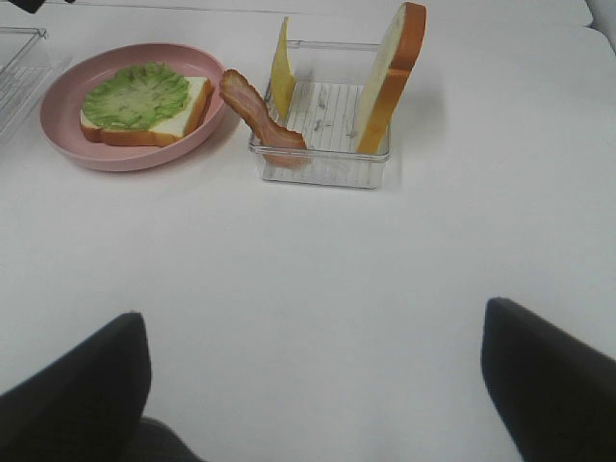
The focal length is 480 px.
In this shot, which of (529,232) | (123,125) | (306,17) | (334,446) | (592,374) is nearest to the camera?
(592,374)

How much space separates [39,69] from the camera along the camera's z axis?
613mm

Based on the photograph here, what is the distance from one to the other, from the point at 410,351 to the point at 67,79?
1.583ft

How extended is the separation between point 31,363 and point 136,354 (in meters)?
0.317

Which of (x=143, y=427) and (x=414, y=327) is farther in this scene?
(x=414, y=327)

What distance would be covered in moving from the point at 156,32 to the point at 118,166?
0.279 meters

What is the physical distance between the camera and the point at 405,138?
518 millimetres

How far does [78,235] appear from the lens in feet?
1.459

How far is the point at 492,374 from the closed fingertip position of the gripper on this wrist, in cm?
4.4

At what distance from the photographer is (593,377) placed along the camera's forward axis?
0.081 m

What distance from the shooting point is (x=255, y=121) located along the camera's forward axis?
1.468 ft

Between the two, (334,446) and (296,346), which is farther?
(296,346)

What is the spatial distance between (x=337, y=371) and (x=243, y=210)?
0.178 meters

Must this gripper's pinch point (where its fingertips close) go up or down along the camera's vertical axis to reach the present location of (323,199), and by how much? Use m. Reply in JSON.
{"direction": "up", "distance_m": 0.045}

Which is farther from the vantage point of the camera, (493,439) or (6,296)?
(6,296)

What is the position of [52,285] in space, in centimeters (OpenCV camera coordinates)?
(-21.6, 6.1, 41.0)

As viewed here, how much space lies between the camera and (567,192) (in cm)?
46.2

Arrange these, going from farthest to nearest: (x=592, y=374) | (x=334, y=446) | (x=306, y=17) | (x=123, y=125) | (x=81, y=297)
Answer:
(x=306, y=17)
(x=123, y=125)
(x=81, y=297)
(x=334, y=446)
(x=592, y=374)

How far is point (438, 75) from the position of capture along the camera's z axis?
1.925 feet

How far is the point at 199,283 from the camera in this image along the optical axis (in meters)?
0.407

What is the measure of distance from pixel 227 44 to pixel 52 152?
0.262 m

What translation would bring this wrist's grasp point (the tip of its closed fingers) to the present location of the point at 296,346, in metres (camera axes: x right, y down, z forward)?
(-0.009, 0.071, 0.247)

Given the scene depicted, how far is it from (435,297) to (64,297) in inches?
12.04

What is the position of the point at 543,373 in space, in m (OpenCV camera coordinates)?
(0.045, 0.031, 0.094)

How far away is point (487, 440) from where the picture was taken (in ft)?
1.058

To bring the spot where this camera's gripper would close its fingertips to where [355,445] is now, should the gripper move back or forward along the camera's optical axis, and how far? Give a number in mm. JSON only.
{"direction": "forward", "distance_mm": 202}

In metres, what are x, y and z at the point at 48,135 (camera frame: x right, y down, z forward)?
(-0.264, -0.080, 0.495)
